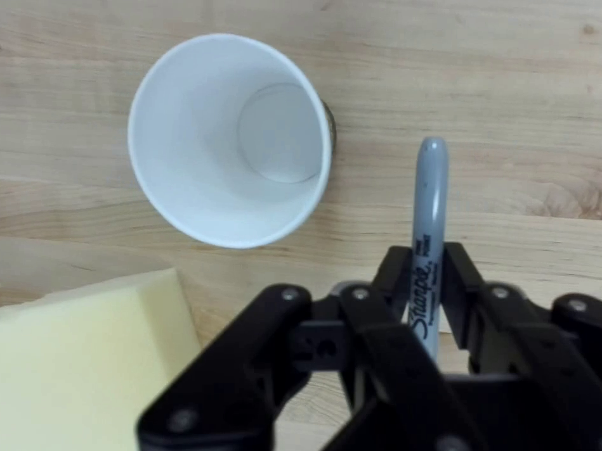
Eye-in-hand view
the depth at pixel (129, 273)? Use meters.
~0.352 m
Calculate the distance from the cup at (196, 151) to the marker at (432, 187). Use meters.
~0.140 m
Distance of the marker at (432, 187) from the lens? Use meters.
~0.157 m
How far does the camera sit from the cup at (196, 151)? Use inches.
~9.9 in
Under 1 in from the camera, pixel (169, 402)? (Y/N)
N
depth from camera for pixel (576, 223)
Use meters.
~0.275 m
